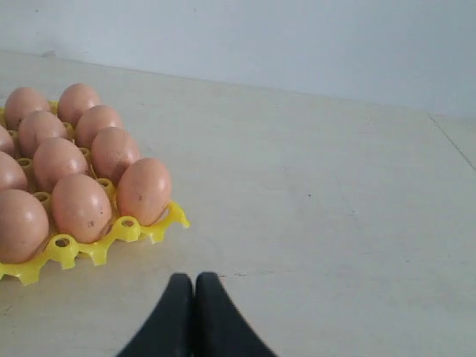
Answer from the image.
What displacement of the tray at 131,231, in camera-frame left/right, up/down and forward/back, would make it coincide with the egg at 82,205? 3.1 centimetres to the left, 1.9 centimetres up, 1.3 centimetres back.
Is the egg too wide to fit in a gripper that opens to 2 centimetres? Reply YES or NO. YES.
